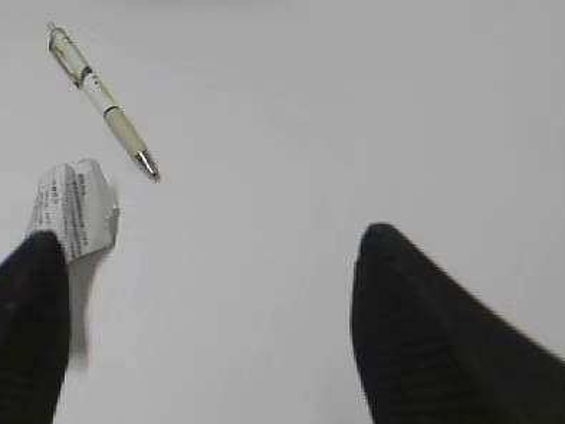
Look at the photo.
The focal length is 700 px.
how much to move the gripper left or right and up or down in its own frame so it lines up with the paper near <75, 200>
Move 67 mm left and 107 mm down.

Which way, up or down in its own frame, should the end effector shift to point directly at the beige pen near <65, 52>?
The gripper should go down.

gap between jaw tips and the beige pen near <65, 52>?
The beige pen is 359 mm away.

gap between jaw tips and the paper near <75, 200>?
The paper near <75, 200> is 251 mm away.

